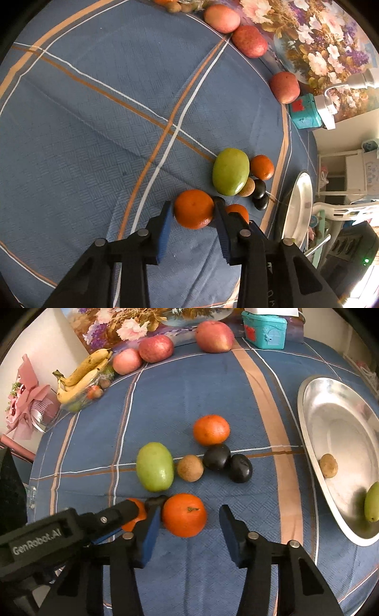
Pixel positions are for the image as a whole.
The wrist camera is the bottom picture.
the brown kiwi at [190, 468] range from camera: 0.134 metres
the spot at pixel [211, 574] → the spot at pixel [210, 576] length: 0.002 metres
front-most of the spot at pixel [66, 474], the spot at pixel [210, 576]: the spot at pixel [210, 576]
